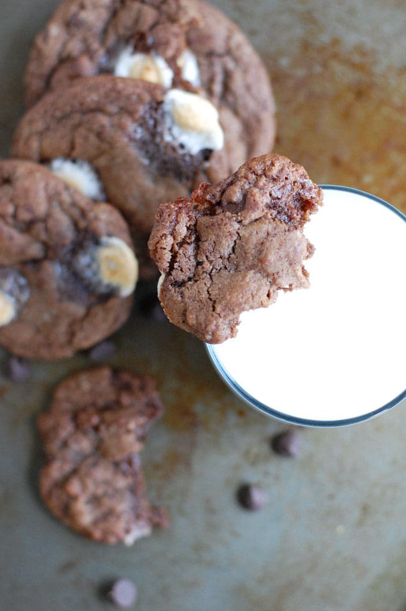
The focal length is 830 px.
### Can you tell if the white marshmallow piece at 192,121 is closer to the camera than the point at 386,115?
yep

### distance from camera to the broken cookie piece at 233,245? Use a full sentence.
The broken cookie piece at 233,245 sits 0.218 metres from the camera.

### Where along the depth axis is the chocolate cookie at 124,143, counting from the camera? Use a full sentence.
The estimated depth of the chocolate cookie at 124,143 from the camera is 0.266 metres.

### Along the viewing direction, how far away is the point at 49,255? Use a full sentence.
The camera is separated from the point at 49,255 by 0.275 metres.

### How far away from the viewer does the point at 303,438 sit? Use a full sentence.
The camera depth at the point at 303,438 is 0.302 metres.

### Could you estimate how far the point at 287,377 is from the camera? Use a full sentence.
The point at 287,377 has a depth from the camera of 0.245 metres.

